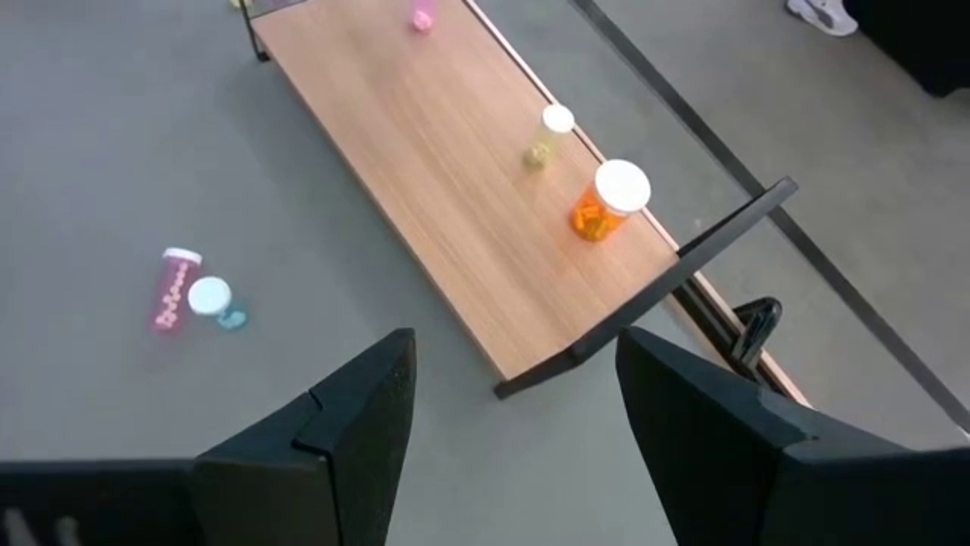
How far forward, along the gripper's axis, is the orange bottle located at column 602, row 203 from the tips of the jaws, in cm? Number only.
27.3
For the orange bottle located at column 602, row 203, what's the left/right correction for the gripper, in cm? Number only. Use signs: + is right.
+8.0
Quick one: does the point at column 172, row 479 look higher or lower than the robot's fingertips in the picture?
lower
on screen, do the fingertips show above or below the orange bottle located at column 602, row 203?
below
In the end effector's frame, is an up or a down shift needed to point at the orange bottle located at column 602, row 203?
down
